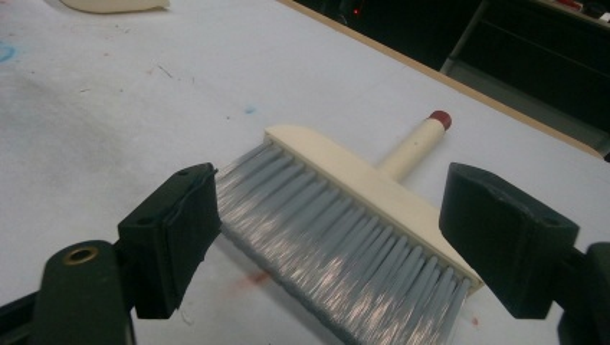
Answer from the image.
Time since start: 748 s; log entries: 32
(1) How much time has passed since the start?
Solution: 748 s have passed since the start.
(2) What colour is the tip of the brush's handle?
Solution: Dark red
(3) Estimate how far the bristles at (338, 237) lies from the spot at pixel (193, 143) in the physical scene.
Solution: 4.8 inches
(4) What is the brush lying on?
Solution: A white tabletop
(5) Tell me the distance from the viewpoint to the bristles at (338, 237).
Solution: 6.8 inches
(6) camera to the spot at pixel (439, 272) distance pls
Solution: 6.6 inches
(7) Next: depth of the spot at pixel (422, 48) minus depth of the spot at pixel (131, 75).
Solution: 55.9 inches
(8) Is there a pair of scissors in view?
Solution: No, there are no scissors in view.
